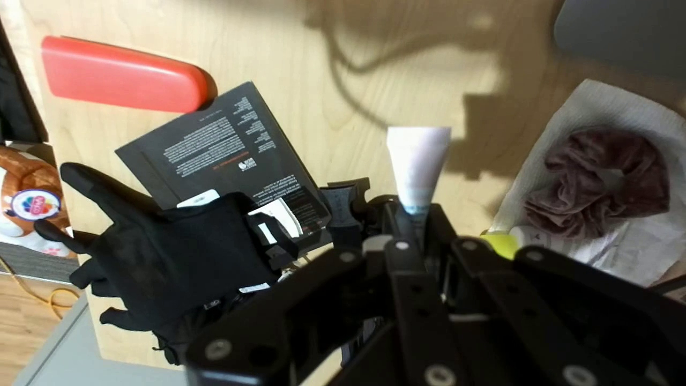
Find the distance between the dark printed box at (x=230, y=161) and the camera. 319 millimetres.
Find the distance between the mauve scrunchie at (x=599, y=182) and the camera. 296 millimetres.
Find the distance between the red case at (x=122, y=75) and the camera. 273 millimetres.
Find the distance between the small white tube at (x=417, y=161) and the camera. 158 millimetres.
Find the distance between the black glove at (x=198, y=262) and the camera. 337 millimetres.
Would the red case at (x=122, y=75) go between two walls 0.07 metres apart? Yes.
